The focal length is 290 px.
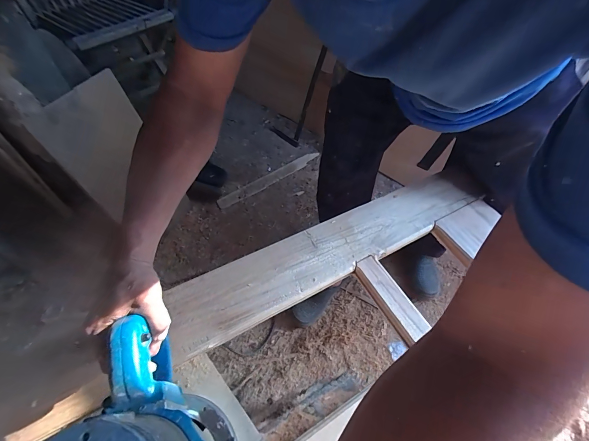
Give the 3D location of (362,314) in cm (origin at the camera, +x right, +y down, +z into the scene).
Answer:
(23.1, 31.8, 99.4)

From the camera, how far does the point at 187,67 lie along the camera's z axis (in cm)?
34.1

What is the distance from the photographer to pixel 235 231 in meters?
1.16

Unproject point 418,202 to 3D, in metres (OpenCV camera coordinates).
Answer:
(0.269, -0.039, 0.635)

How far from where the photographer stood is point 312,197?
1.26m

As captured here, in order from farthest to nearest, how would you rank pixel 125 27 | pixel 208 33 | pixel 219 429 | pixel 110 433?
pixel 125 27, pixel 219 429, pixel 208 33, pixel 110 433

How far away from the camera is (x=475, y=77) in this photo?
21.5 cm

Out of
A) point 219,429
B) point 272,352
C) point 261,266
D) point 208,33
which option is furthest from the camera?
point 272,352

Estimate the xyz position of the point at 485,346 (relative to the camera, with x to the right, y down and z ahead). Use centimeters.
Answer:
(10.1, 6.7, 15.5)

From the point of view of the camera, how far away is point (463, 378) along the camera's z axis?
16.0 centimetres

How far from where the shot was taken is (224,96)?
0.39 meters

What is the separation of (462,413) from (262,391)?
82.0 cm

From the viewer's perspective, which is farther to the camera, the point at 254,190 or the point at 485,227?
the point at 254,190

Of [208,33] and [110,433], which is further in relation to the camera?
[208,33]

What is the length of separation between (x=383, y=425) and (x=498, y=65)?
245mm

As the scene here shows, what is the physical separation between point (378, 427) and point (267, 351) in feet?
2.64

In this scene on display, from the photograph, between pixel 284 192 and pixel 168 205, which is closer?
pixel 168 205

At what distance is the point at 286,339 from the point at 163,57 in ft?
4.74

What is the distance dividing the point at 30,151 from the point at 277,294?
70.9cm

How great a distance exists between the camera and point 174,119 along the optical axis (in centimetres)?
35.3

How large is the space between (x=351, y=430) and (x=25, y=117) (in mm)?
840

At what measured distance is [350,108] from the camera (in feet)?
1.85

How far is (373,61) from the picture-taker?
266 mm
